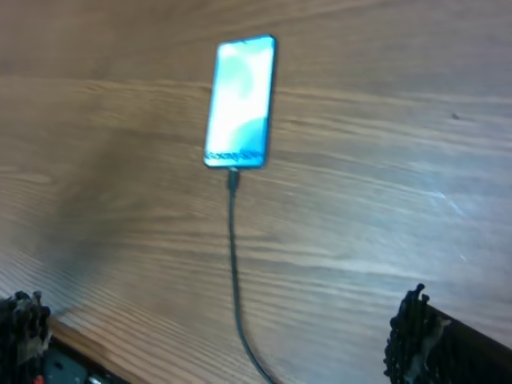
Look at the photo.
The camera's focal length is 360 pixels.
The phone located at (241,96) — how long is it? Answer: 6.2in
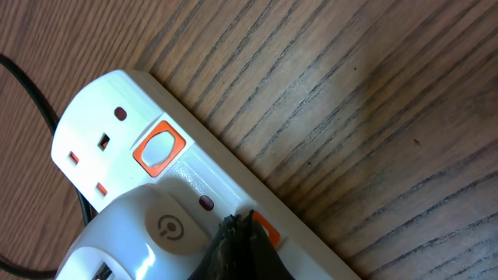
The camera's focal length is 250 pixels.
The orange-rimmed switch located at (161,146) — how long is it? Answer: 0.9in
